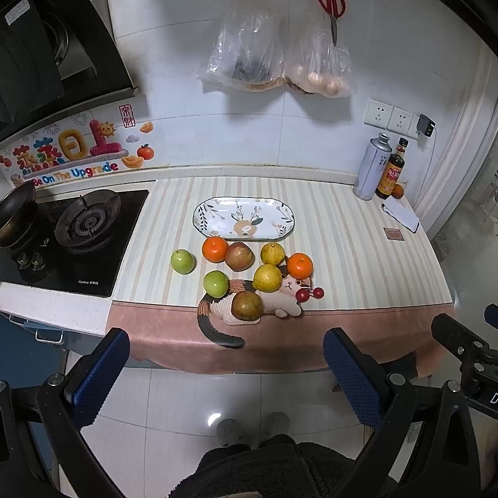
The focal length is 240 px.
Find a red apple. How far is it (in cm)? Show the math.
Position in the image: (239, 256)
Opposite edges: (228, 247), (249, 267)
Apparent size = sqrt((249 - 228)^2 + (267 - 247)^2) = 29 px
Physical size: about 6.6 cm
Distance = focal length * physical size / apparent size = 240 * 6.6 / 29 = 54.6 cm
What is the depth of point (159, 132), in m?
0.643
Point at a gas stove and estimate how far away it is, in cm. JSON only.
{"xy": [79, 238], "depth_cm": 62.1}
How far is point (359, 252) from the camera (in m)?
0.581
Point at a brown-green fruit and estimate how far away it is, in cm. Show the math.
Position in the image: (246, 305)
Opposite edges: (231, 305), (262, 305)
Apparent size = 262 - 231 = 31 px
Physical size: about 6.1 cm
Distance = focal length * physical size / apparent size = 240 * 6.1 / 31 = 47.2 cm
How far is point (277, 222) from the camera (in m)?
0.640
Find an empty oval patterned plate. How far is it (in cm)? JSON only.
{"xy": [243, 217], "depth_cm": 65.4}
